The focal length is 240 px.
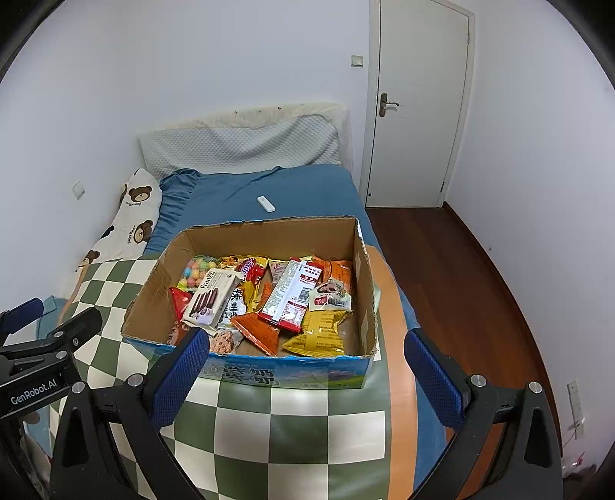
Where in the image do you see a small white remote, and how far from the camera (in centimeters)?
[266, 203], 126.4 centimeters

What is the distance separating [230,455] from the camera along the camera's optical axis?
0.232 metres

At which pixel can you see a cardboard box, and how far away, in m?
(153, 292), 0.329 m

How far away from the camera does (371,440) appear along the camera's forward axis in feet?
0.792

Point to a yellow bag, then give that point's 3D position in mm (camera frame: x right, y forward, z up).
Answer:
(321, 334), at (20, 297, -95)

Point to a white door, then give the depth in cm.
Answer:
(414, 100), 132.9 cm

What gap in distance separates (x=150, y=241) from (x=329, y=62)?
5.075 feet

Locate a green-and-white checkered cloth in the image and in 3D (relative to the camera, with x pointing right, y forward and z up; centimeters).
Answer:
[292,435], at (-1.8, 25.3, -23.0)

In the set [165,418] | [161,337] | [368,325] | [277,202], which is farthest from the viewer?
[277,202]

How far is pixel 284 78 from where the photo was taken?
47.13 inches

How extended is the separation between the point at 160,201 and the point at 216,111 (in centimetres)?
70.7

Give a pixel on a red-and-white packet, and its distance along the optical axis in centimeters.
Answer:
(293, 294), 34.4 centimeters

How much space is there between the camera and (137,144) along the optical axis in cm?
127.7

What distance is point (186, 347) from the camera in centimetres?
8.8

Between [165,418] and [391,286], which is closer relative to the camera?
[165,418]

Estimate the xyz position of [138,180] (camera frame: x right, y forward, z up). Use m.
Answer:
(-1.072, 1.178, 0.516)

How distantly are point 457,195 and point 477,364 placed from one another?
59.13 inches

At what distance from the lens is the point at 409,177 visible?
1837mm

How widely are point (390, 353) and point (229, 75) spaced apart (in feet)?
5.507

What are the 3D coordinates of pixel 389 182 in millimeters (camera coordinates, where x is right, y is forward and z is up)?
(716, 1870, 674)

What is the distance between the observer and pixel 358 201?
4.140 ft

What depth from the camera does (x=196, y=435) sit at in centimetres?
24.9

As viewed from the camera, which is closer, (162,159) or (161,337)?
(161,337)
